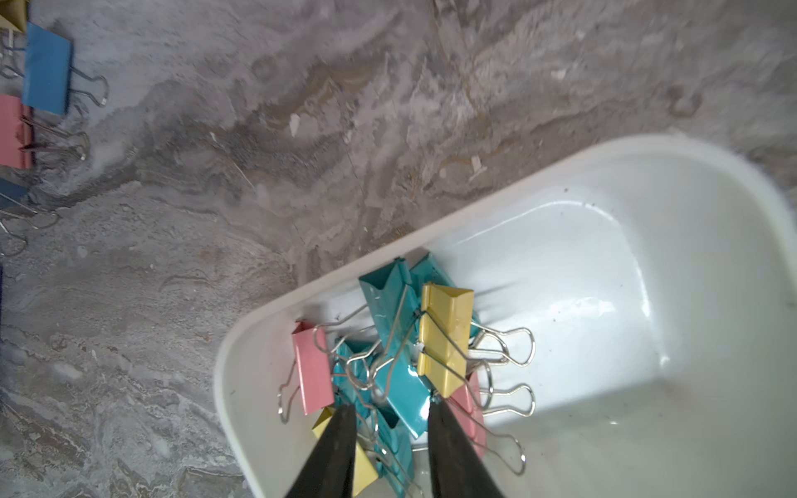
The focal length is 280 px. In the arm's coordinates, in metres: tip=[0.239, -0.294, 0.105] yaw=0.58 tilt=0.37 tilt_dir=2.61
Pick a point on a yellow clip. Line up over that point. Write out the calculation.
Yellow clip: at (444, 336)
Spot straight below the gripper: (409, 340)
Offset right in the image ≈ 0.018 m
Offset up in the image ≈ 0.006 m
Image right, in the arm's axes = (cos(yaw), sin(yaw)) = (cos(0.58), sin(0.58)) = (0.836, 0.548)
Image up, in the arm's axes = (-sin(yaw), cos(yaw)) = (-0.548, 0.836)
Move = offset right * image right + offset up * image up = 0.018 * (0.836, 0.548) + 0.006 * (-0.548, 0.836) = (0.012, 0.015) m
New position = tip + move = (0.239, -0.294) + (0.012, 0.015) = (0.251, -0.279) m
Distance to move = sqrt(0.012^2 + 0.015^2) = 0.019 m
Lined up to begin with (within 0.02 m)? 0.019 < 0.02, so yes
